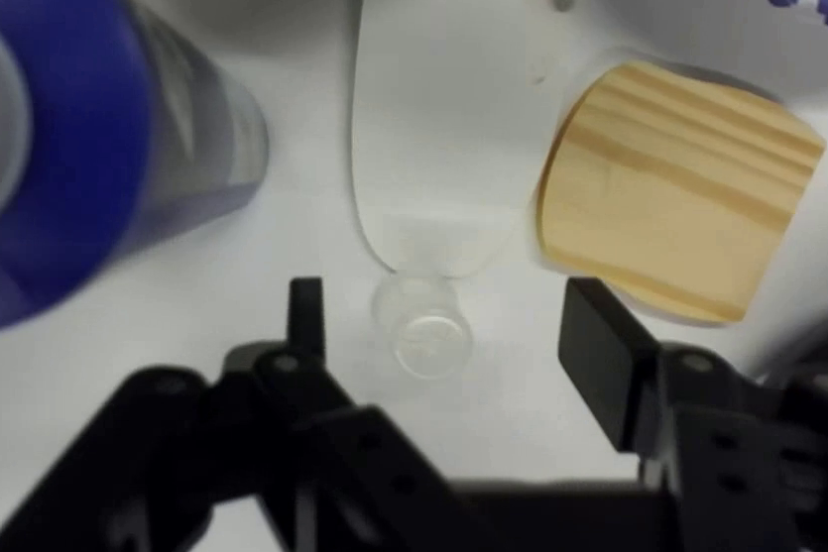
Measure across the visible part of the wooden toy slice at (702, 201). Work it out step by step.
Physical size ≈ 7.1 cm
Edges: (555, 137), (783, 237)
Apparent size = sqrt((783 - 555)^2 + (237 - 137)^2) = 249 px
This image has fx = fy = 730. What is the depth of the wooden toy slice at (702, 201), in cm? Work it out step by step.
Distance from the camera = focal length * physical size / apparent size = 730 * 7.1 / 249 = 20.8 cm
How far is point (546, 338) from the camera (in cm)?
22.1
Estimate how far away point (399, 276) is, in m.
0.220
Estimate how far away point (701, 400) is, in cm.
11.0
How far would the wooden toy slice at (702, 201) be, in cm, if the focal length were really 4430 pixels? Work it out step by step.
Distance from the camera = focal length * physical size / apparent size = 4430 * 7.1 / 249 = 126.3 cm
